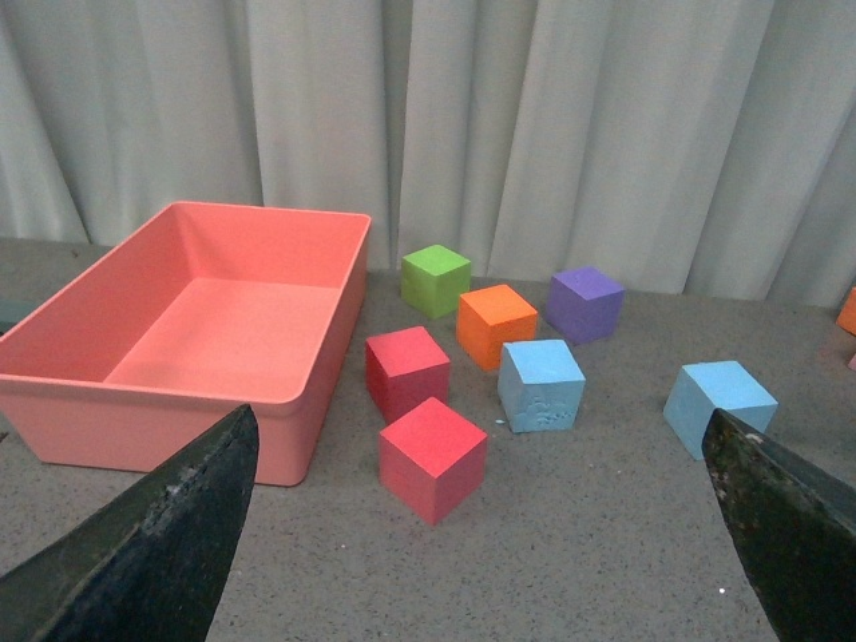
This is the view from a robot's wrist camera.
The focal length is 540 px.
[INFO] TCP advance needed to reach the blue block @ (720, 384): 12 inches
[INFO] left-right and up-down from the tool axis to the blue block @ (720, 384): right: 10 inches / down: 8 inches
